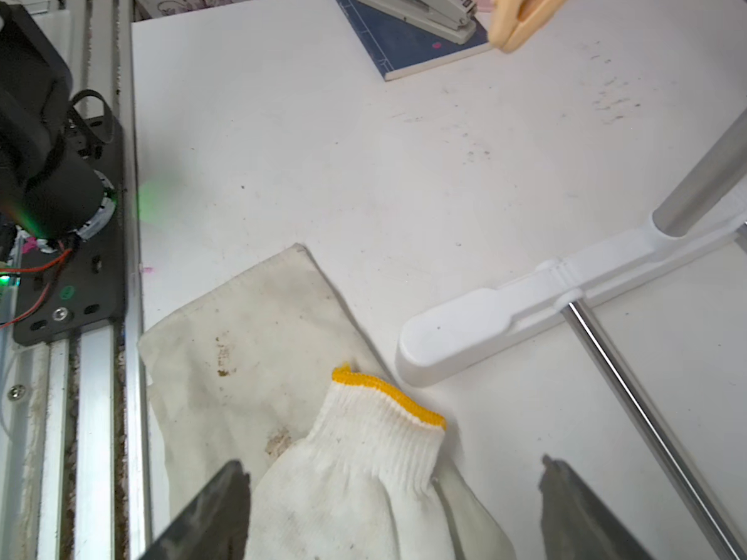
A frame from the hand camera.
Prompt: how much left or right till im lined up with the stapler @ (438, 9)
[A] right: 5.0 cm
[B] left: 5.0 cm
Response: [A] right: 5.0 cm

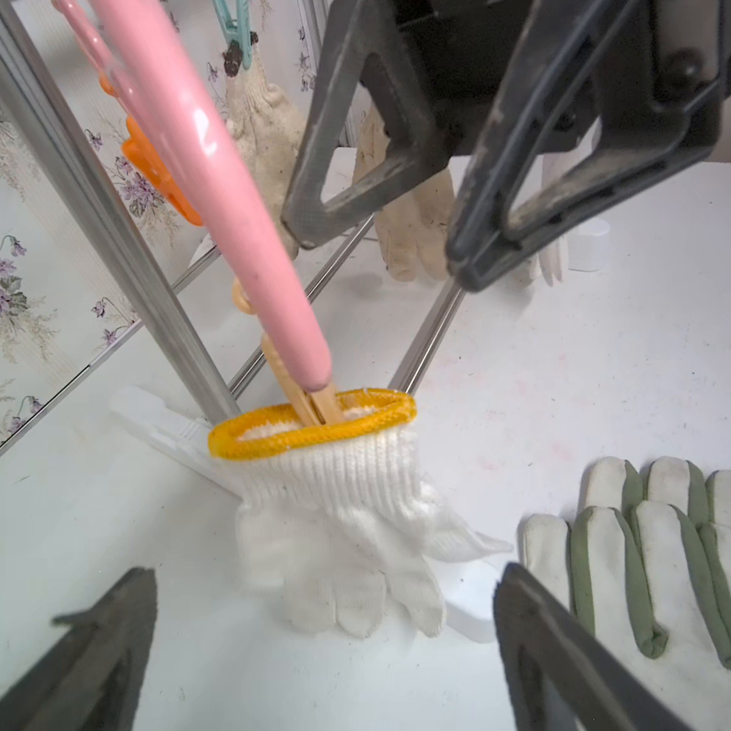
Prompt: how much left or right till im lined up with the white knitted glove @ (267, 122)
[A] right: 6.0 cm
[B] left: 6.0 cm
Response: [B] left: 6.0 cm

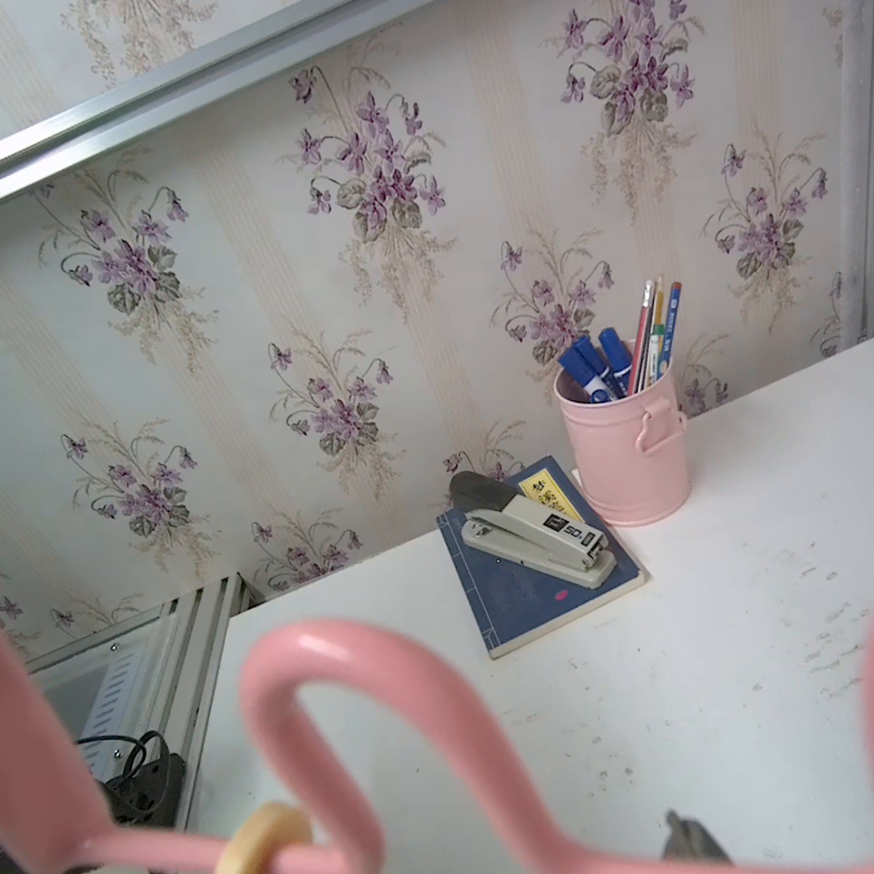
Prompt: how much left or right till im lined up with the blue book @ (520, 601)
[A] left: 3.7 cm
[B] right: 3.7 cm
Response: [B] right: 3.7 cm

